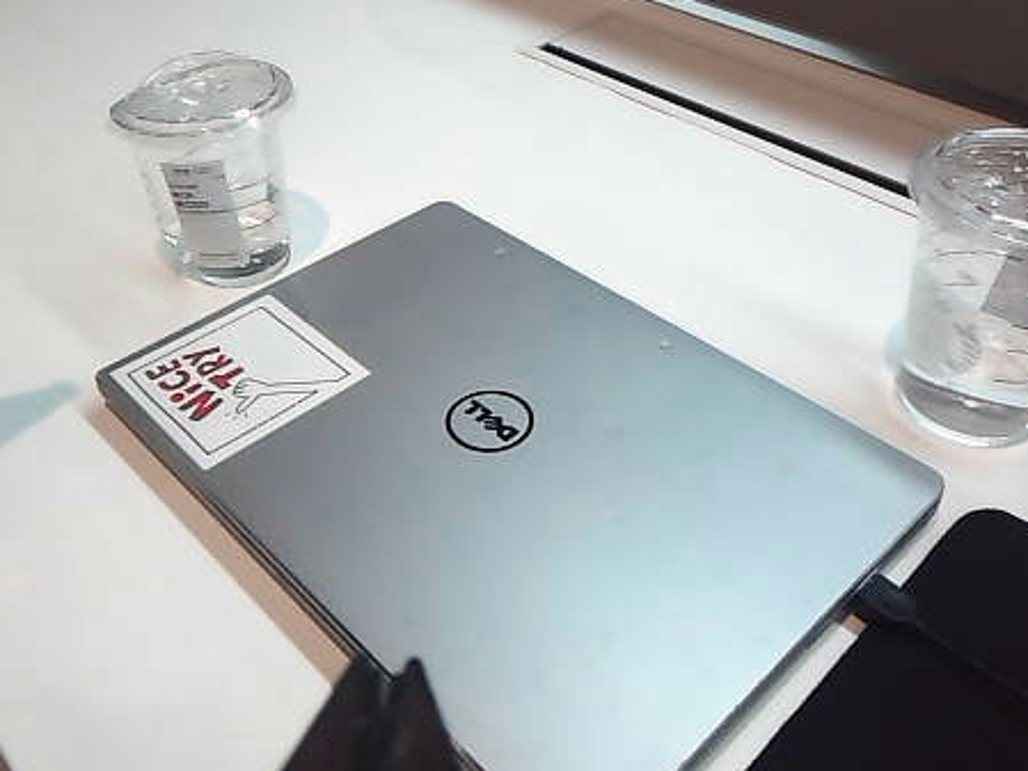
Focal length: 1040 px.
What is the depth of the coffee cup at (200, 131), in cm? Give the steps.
True span ≈ 12.4 cm
Edges: (198, 277), (202, 53)
Apparent span = √((202 - 198)² + (277 - 53)²) = 224 px
Depth = focal length · true span / apparent span = 1040 · 12.4 / 224 = 57.6 cm
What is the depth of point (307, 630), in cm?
40.4
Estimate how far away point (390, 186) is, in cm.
67.9
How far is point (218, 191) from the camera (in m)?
0.549
